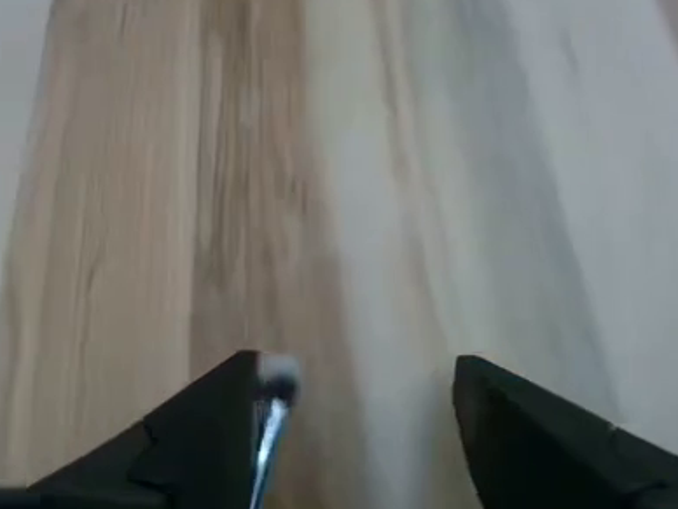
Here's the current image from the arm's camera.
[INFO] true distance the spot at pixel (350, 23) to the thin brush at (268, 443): 11.8 centimeters.
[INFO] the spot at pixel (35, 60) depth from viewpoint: 15.6 centimeters.
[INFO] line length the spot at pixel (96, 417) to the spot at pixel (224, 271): 4.1 centimeters.
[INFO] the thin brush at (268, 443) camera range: 10.9 centimeters.
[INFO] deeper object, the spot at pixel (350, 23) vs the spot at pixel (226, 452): The spot at pixel (350, 23).
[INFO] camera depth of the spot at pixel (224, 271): 13.0 centimeters.
